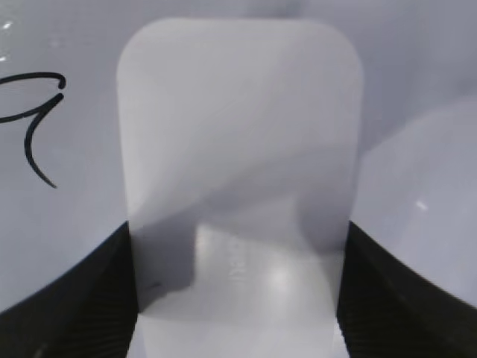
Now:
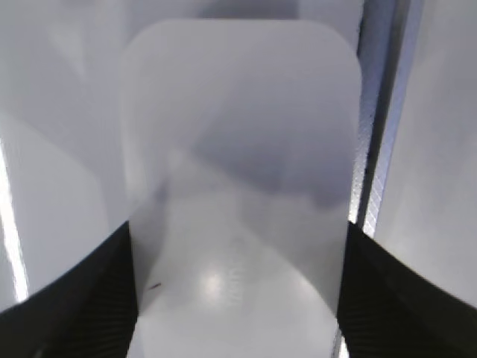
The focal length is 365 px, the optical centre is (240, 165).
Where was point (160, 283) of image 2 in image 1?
moved
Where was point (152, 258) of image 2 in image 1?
moved
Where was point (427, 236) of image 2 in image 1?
out of view
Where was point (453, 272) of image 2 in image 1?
out of view
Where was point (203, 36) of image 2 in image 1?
out of view
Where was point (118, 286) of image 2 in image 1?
on the gripper
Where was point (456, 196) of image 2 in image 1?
out of view
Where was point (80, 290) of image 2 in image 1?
on the gripper
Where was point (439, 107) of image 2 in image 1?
out of view
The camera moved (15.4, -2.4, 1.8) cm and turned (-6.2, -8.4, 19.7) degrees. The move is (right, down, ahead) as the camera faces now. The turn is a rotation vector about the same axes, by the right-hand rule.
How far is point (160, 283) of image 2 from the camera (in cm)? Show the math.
Match in image 1: it moved, so can't triangulate
Depth ≈ 10.5 cm
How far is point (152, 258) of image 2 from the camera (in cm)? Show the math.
Match in image 1: it moved, so can't triangulate
Depth ≈ 10.3 cm
